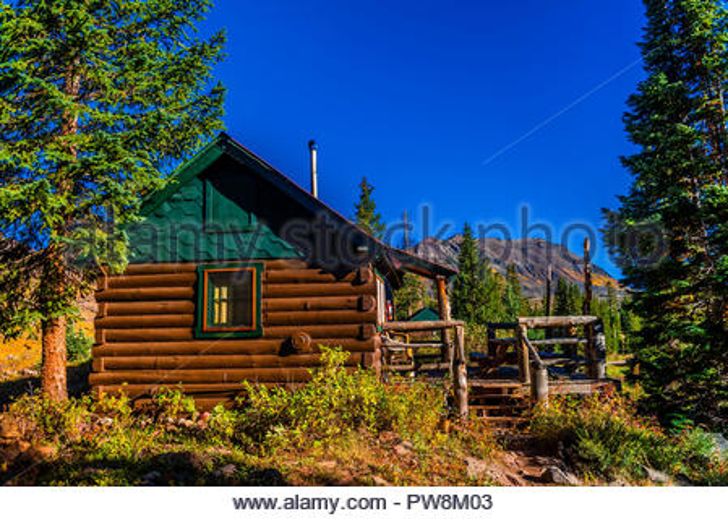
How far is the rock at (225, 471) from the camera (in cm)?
595.1
